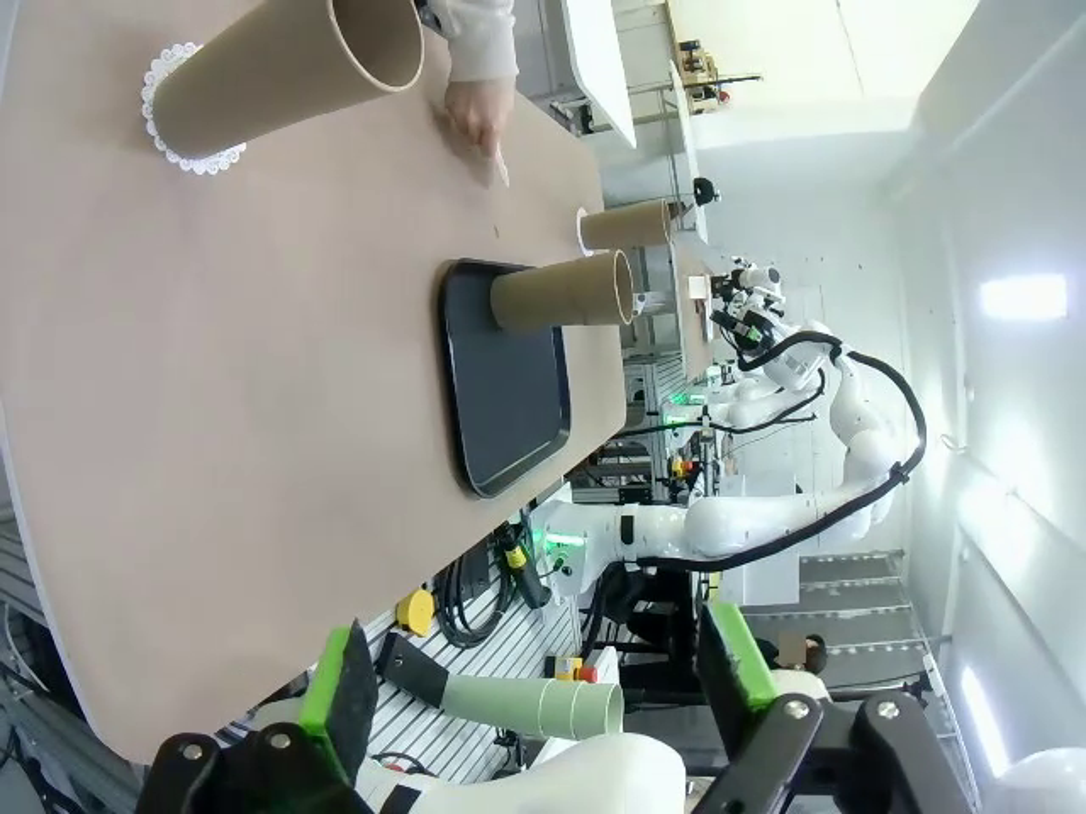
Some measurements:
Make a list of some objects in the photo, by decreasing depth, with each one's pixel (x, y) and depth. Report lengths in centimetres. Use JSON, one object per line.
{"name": "brown cardboard tube", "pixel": [643, 223], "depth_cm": 103.5}
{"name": "black tray", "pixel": [508, 392], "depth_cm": 76.2}
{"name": "yellow cap", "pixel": [414, 613], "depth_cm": 75.4}
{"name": "brown cardboard tube", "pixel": [598, 289], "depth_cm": 66.2}
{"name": "white paper doily", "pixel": [172, 58], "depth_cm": 29.8}
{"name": "brown cardboard tube", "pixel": [282, 63], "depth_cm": 25.0}

